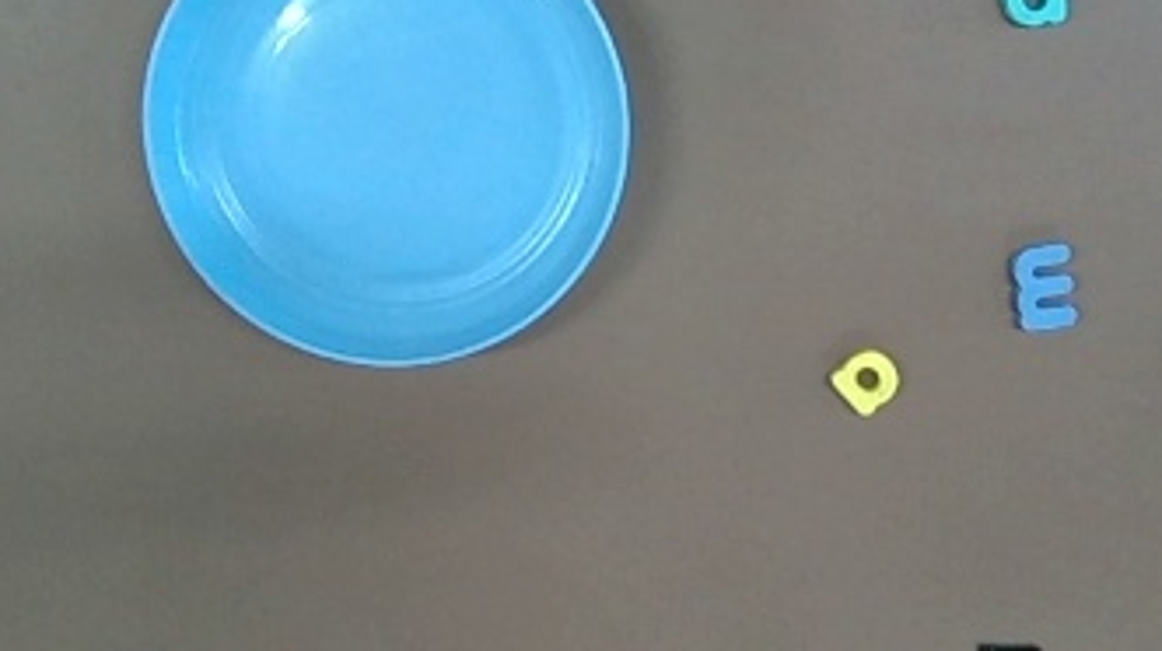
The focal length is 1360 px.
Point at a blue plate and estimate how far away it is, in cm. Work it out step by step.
Pixel: (386, 110)
Endpoints: (145, 126), (628, 126)
Size in pixels = 628 − 145 = 483 px
Actual size ≈ 19.8 cm
Depth = focal length × actual size ÷ size in pixels = 1360 × 19.8 ÷ 483 = 55.8 cm
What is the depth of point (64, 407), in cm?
59.6
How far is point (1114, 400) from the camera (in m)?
0.59
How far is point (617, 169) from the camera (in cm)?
55.6
